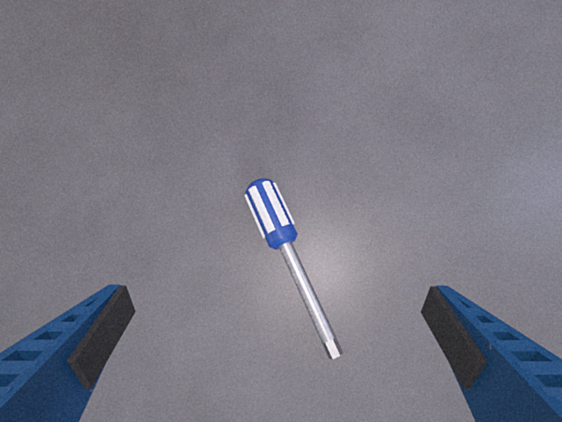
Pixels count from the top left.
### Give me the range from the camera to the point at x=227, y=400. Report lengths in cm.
17.2 centimetres

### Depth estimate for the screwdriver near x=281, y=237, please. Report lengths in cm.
16.9 centimetres

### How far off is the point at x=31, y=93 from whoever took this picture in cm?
25.6 centimetres

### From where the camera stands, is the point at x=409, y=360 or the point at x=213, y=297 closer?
the point at x=409, y=360

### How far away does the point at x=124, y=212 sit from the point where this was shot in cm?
21.3 centimetres

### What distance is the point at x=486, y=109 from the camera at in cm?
19.1 centimetres

